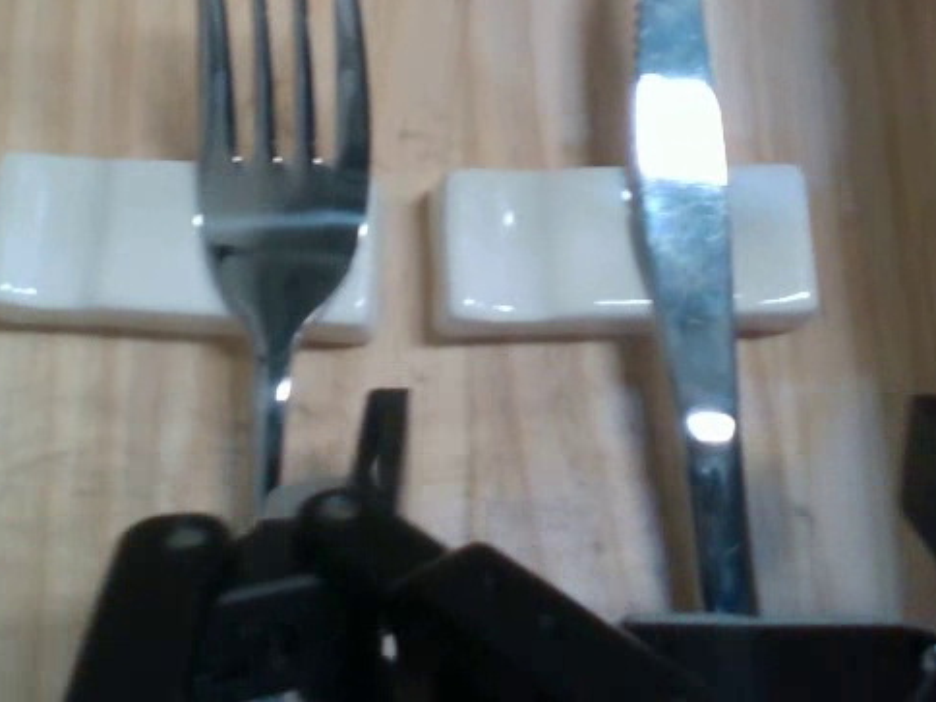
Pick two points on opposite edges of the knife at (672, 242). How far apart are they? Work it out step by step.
Physical span ≈ 1.7 cm
Endpoints: (636, 245), (730, 239)
Span in the image = √((730 − 636)² + (245 − 239)²) = 94 px
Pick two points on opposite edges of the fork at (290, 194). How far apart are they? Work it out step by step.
Physical span ≈ 3.2 cm
Endpoints: (198, 195), (366, 194)
Span in the image = √((366 − 198)² + (195 − 194)²) = 168 px
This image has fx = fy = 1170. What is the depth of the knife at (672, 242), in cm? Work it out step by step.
Distance from the camera = focal length × physical span / span in the image = 1170 × 1.7 / 94 = 21.2 cm
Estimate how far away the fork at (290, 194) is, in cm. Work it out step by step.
Distance from the camera = focal length × physical span / span in the image = 1170 × 3.2 / 168 = 22.3 cm
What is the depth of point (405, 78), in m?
0.247
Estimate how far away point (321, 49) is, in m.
0.232
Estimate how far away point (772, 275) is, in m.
0.222
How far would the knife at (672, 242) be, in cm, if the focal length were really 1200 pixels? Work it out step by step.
Distance from the camera = focal length × physical span / span in the image = 1200 × 1.7 / 94 = 21.7 cm
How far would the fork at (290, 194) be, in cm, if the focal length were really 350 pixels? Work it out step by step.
Distance from the camera = focal length × physical span / span in the image = 350 × 3.2 / 168 = 6.7 cm
